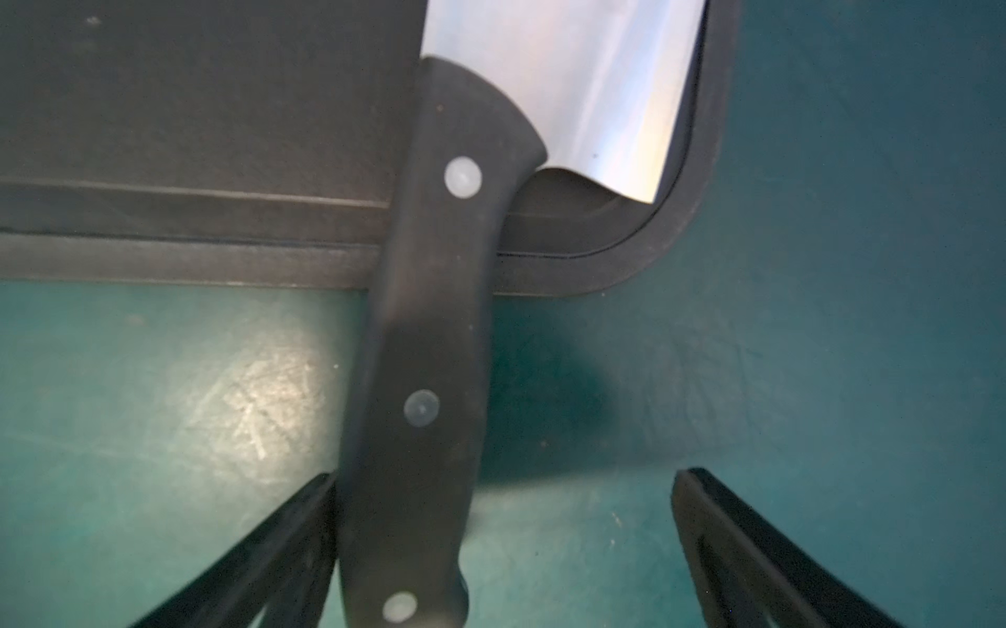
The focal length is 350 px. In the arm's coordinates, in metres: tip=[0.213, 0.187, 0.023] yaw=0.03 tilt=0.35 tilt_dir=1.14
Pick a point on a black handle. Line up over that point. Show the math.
Black handle: at (410, 456)
Where the gripper would land: (508, 477)
Gap right in the picture ≈ -0.026 m
Gap up in the picture ≈ 0.023 m
Picture right, in the arm's axes = (cos(yaw), sin(yaw)) = (cos(0.03), sin(0.03)) = (1.000, 0.030)
Picture up, in the arm's axes = (-sin(yaw), cos(yaw)) = (-0.030, 1.000)
Move = gap right * picture right + gap up * picture up = -0.026 * (1.000, 0.030) + 0.023 * (-0.030, 1.000) = (-0.027, 0.022) m
New position = tip + move = (0.213, 0.187) + (-0.027, 0.022) = (0.186, 0.209) m
Distance to move = sqrt((-0.027)^2 + 0.022^2) = 0.035 m
Lined up before moving (within 0.02 m)? 0.035 >= 0.02, so no
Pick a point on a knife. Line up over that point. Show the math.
Knife: at (553, 81)
Where the gripper would land: (508, 477)
Gap right in the picture ≈ 0.009 m
Gap up in the picture ≈ 0.104 m
Picture right, in the arm's axes = (cos(yaw), sin(yaw)) = (cos(0.03), sin(0.03)) = (1.000, 0.030)
Picture up, in the arm's axes = (-sin(yaw), cos(yaw)) = (-0.030, 1.000)
Move = gap right * picture right + gap up * picture up = 0.009 * (1.000, 0.030) + 0.104 * (-0.030, 1.000) = (0.006, 0.104) m
New position = tip + move = (0.213, 0.187) + (0.006, 0.104) = (0.219, 0.291) m
Distance to move = sqrt(0.006^2 + 0.104^2) = 0.104 m
Lined up before moving (within 0.02 m)? 0.104 >= 0.02, so no
